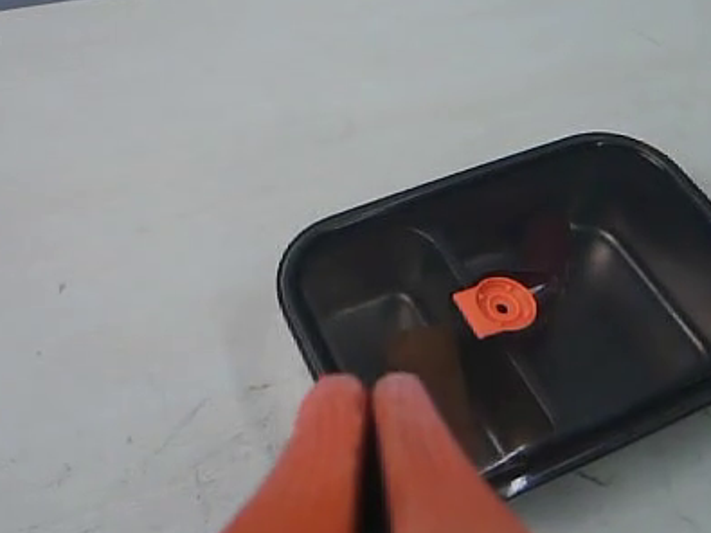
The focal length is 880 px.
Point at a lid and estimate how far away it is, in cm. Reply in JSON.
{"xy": [650, 307], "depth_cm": 48.1}
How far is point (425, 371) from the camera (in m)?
0.43
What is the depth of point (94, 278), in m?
0.47
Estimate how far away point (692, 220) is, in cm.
45.4
